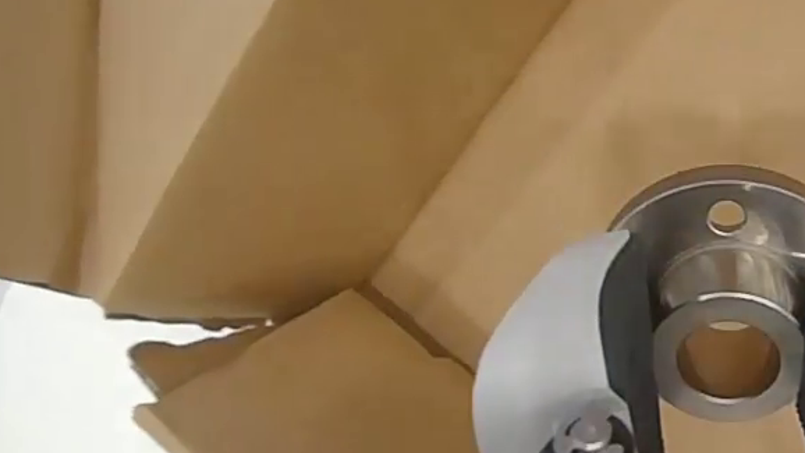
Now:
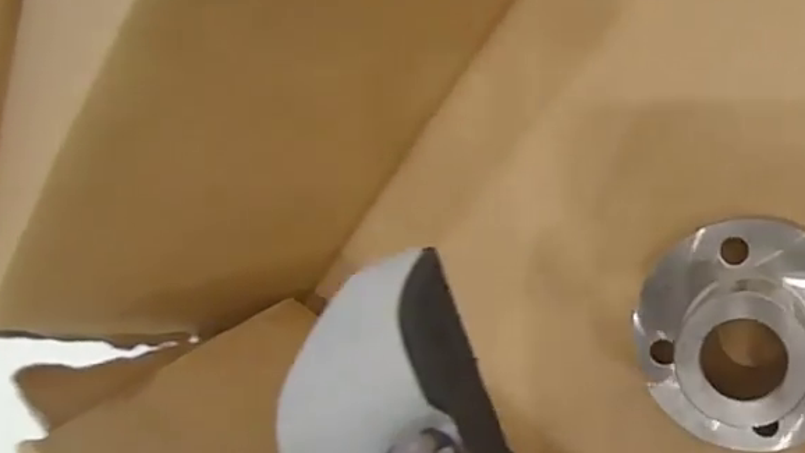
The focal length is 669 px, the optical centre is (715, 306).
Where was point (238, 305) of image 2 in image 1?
[307, 293]
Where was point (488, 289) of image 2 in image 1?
[520, 279]
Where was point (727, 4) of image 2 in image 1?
[725, 39]
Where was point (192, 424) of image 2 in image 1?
[276, 392]
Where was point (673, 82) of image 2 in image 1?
[679, 104]
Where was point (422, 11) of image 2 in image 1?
[470, 47]
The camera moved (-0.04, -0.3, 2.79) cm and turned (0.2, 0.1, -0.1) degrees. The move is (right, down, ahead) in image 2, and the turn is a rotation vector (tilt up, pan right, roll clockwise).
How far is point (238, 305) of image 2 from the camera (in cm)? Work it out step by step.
Match in image 1: (307, 293)
Lens distortion: too large to triangulate
Depth by eye ≈ 15.8 cm
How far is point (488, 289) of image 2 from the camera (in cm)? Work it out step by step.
Match in image 1: (520, 279)
Lens distortion: small
With the camera's turn undone = (520, 279) rotated by (-0.2, -0.1, 0.1) degrees = (519, 281)
Disparity in x = 519 - 488 = 31 px
Pixels from centre = 519 - 715 = -196 px
Depth = (focal length * move right - pixels from centre * move ahead) / disparity = (669 * (-0.04) - (-196) * 2.79) / 31 = (-26.76 - (-546.84)) / 31 = 520.08 / 31 = 16.8 cm
